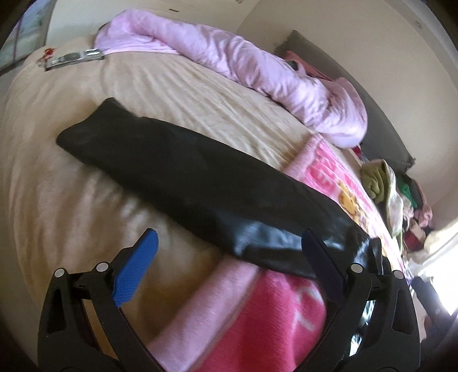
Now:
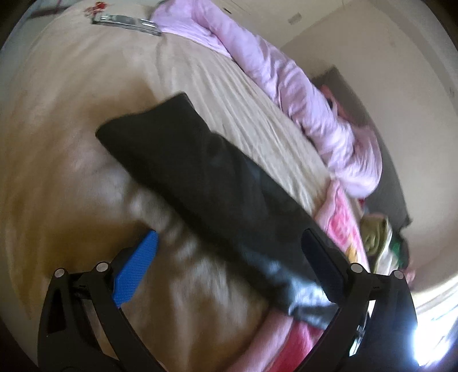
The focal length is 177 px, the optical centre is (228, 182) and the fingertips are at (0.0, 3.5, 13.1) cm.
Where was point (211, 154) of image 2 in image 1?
[135, 133]
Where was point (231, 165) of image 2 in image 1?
[155, 137]
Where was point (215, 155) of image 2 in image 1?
[139, 133]
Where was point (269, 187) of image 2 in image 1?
[209, 148]
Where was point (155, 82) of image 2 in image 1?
[100, 97]
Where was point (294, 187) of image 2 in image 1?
[252, 145]
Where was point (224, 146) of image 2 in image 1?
[150, 124]
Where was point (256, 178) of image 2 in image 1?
[190, 142]
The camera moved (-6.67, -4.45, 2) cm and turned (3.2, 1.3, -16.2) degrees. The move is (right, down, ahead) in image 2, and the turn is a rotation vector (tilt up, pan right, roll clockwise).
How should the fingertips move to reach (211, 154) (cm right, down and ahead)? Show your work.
Same point in image 1: (135, 133)
Lens distortion: too large to triangulate
Estimated depth ≈ 14.0 cm
Right of the camera = (x - centre x) × depth / focal length = (211 - 228) × 14.0 / 177 = -1.3 cm
Down from the camera = (y - centre y) × depth / focal length = (154 - 182) × 14.0 / 177 = -2.2 cm
From the fingertips = (right, down, depth) - fingertips = (-1.3, -2.2, 14.0) - (0.0, 3.5, 13.1) = (-1.3, -5.7, 0.9) cm
Is that point where the fingertips would close? no
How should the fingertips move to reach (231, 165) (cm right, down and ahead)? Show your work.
Same point in image 1: (155, 137)
Lens distortion: small
Corrected for the turn = (155, 137) rotated by (-3.2, -1.3, 16.2) degrees = (166, 128)
Parallax in x = 166 - 231 = -65 px
Pixels from centre = 166 - 228 = -62 px
Depth = (focal length × move right - pixels from centre × move ahead) / parallax = (177 × (-6.67) - (-62) × 2) / (-65) = (-1180.59 - (-124)) / (-65) = -1056.59 / (-65) = 16.3 cm
Right of the camera = (x - centre x) × depth / focal length = (231 - 228) × 16.3 / 177 = 0.3 cm
Down from the camera = (y - centre y) × depth / focal length = (165 - 182) × 16.3 / 177 = -1.6 cm
From the fingertips = (right, down, depth) - fingertips = (0.3, -1.6, 16.3) - (0.0, 3.5, 13.1) = (0.3, -5.1, 3.2) cm
Is that point where the fingertips would close? no
